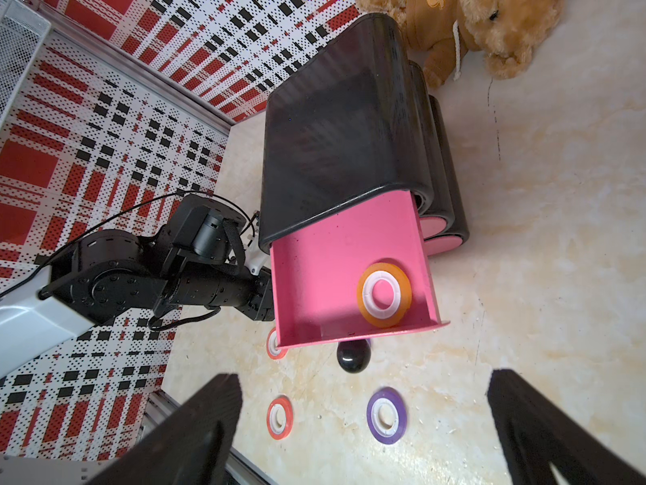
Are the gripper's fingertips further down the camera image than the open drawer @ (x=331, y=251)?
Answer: Yes
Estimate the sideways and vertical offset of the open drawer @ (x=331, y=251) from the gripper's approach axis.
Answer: 3.5 centimeters to the left and 5.8 centimeters down
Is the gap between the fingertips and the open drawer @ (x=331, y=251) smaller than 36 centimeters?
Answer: Yes
